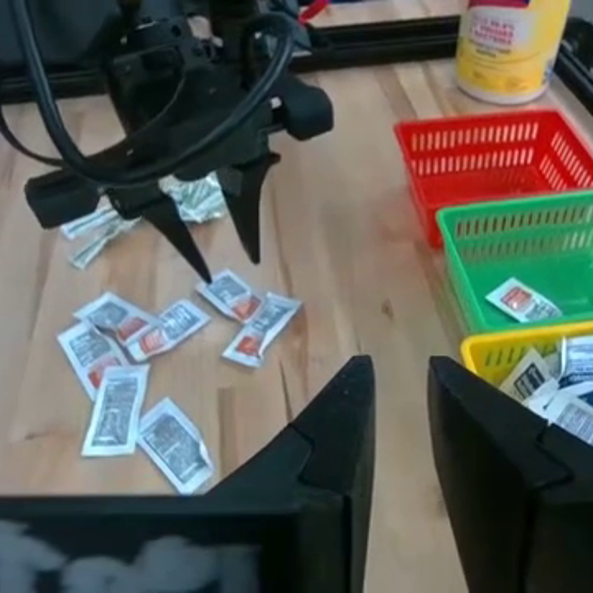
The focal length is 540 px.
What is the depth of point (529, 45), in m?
0.541
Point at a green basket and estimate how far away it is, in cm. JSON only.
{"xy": [582, 244], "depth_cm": 43.9}
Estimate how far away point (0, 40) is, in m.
0.210
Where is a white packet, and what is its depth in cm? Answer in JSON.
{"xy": [109, 442], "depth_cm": 33.7}
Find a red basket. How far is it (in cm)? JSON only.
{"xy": [504, 155], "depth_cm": 50.6}
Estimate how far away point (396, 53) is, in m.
0.648
